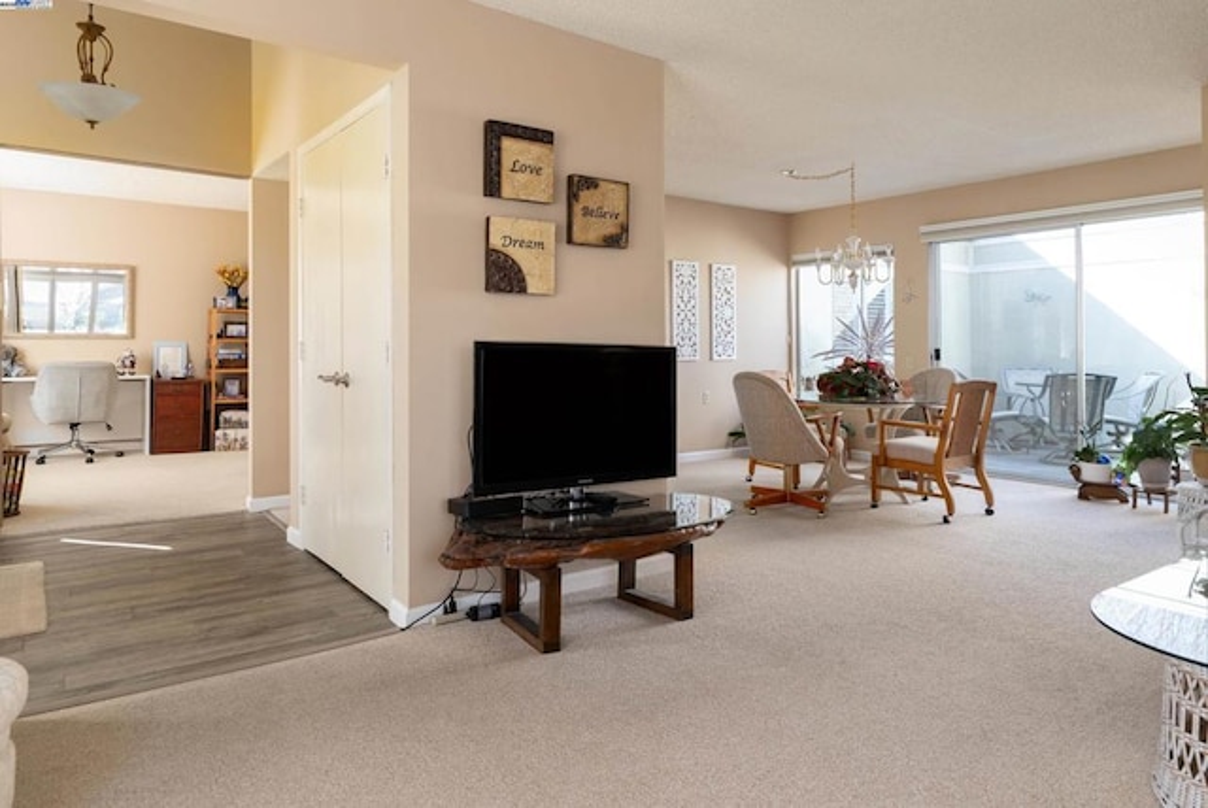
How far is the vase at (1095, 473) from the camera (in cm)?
551.6
